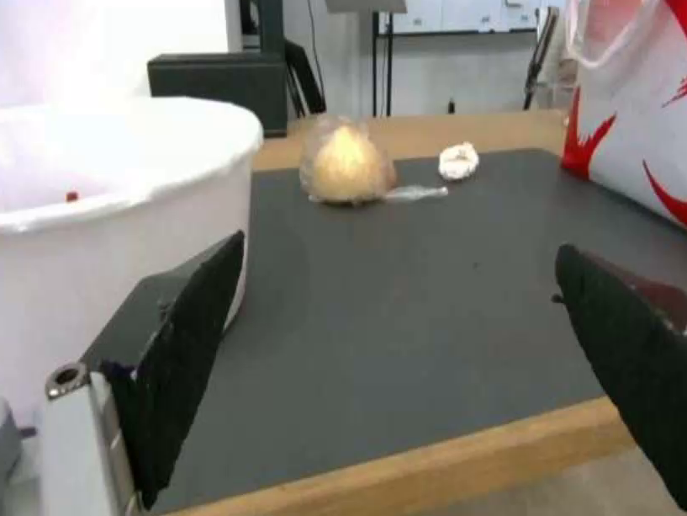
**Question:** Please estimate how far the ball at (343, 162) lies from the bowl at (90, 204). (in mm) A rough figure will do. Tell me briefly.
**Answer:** Estimated: 278 millimeters.

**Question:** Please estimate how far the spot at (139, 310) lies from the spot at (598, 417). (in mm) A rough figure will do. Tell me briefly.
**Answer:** Estimated: 221 millimeters.

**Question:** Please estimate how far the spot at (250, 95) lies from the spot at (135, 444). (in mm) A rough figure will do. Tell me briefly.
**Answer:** Estimated: 632 millimeters.

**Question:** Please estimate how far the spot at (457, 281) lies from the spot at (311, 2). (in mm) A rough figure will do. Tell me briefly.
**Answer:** Estimated: 3047 millimeters.

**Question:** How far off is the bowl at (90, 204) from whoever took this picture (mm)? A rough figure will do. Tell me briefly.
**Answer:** Depth: 167 millimeters.

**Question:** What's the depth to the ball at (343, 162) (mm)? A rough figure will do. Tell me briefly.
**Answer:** Looks like 420 millimeters.

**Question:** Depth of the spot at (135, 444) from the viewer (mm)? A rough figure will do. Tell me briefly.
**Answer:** 79 millimeters or so.

